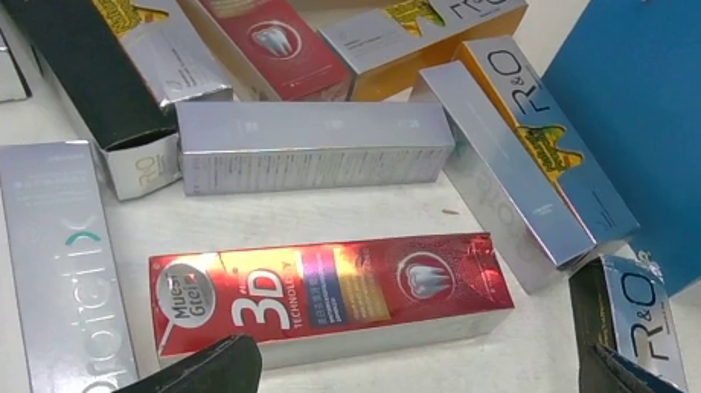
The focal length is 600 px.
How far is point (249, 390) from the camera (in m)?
0.146
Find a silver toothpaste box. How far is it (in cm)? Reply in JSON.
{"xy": [66, 282], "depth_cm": 28.3}
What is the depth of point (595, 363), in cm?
13.5
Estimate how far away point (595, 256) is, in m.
0.423
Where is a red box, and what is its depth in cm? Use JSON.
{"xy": [313, 302], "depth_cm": 31.6}
